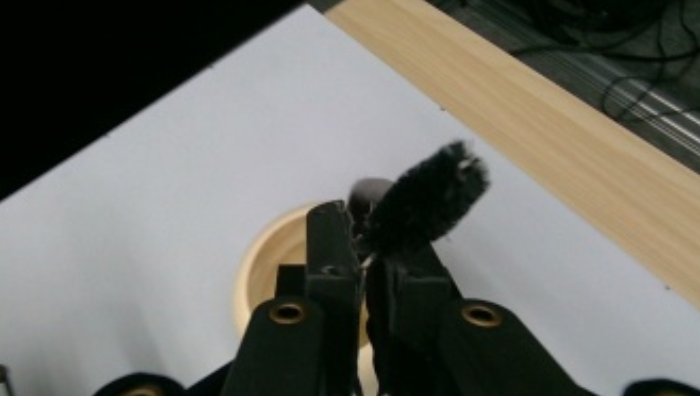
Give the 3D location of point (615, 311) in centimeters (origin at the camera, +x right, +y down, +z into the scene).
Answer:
(16.2, 7.0, 29.6)

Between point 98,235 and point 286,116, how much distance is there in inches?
7.64

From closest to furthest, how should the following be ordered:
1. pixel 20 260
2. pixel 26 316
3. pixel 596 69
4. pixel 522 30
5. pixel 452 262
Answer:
pixel 452 262 < pixel 26 316 < pixel 20 260 < pixel 596 69 < pixel 522 30

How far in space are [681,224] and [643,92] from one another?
103.9cm

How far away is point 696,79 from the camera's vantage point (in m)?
1.203

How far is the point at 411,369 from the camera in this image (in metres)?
0.079

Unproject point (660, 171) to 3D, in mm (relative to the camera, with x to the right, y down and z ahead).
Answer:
(229, -20, 362)

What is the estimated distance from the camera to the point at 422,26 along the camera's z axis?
47.6cm

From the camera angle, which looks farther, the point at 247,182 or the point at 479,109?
the point at 479,109

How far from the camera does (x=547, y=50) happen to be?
4.314ft

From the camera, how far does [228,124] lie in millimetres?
420

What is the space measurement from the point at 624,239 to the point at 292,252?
0.776 feet

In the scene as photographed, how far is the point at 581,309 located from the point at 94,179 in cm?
40.8

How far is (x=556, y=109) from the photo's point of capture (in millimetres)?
406

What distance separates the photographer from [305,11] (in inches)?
18.87

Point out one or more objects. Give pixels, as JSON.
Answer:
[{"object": "fluffy black brush", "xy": [424, 199]}]

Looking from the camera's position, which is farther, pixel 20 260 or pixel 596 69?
pixel 596 69

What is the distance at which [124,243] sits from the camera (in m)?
0.372
